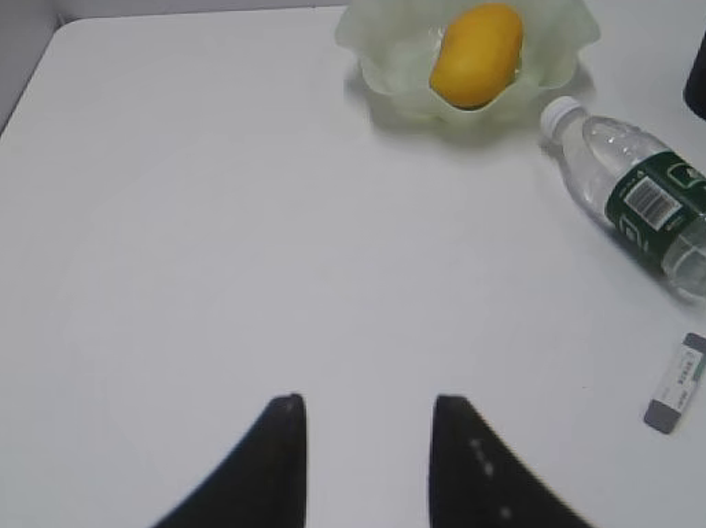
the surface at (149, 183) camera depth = 53 centimetres.
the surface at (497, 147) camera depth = 53 centimetres.
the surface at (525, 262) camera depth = 45 centimetres.
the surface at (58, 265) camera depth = 48 centimetres.
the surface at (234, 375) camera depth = 41 centimetres.
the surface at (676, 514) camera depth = 34 centimetres.
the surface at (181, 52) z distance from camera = 64 centimetres.
